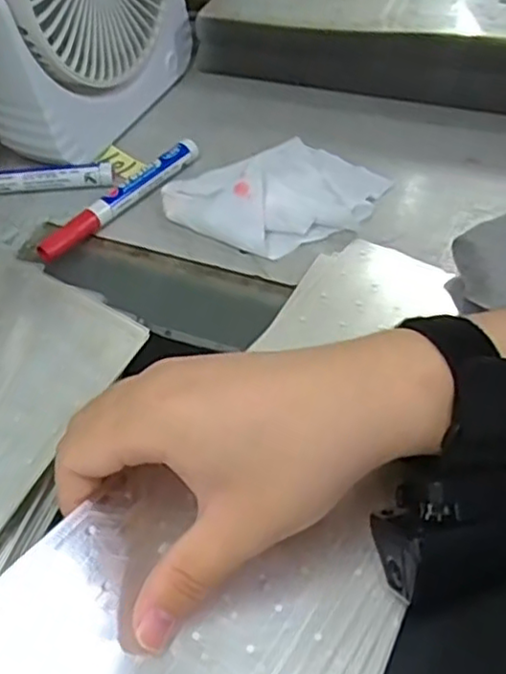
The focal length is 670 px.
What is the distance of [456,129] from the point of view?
50.1 centimetres

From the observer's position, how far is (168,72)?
0.547 metres

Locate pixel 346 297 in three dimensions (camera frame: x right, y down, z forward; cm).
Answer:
(5.2, -2.3, 38.3)

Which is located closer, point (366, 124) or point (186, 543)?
point (186, 543)

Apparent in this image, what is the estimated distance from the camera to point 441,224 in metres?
0.429

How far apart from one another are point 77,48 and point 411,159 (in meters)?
0.246

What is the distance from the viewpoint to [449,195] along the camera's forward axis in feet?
1.459

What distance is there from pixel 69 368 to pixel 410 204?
0.804ft

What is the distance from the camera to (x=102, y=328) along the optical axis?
35.3 cm

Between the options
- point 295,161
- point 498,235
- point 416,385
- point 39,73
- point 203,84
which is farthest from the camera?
point 203,84

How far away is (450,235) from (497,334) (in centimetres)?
17.6

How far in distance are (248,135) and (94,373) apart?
275 millimetres

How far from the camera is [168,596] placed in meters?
0.249

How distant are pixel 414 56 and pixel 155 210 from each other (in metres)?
0.224

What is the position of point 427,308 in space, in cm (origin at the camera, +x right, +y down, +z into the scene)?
(9.6, -1.6, 37.7)

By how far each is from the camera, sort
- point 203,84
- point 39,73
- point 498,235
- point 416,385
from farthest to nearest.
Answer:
point 203,84
point 39,73
point 498,235
point 416,385

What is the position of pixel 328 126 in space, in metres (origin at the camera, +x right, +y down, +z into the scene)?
(0.057, -0.160, 0.506)

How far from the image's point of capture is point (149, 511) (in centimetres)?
28.0

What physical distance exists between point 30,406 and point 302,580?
14.4cm

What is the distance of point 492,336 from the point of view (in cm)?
26.2

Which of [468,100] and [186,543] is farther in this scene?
[468,100]

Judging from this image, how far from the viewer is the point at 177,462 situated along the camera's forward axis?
243 millimetres
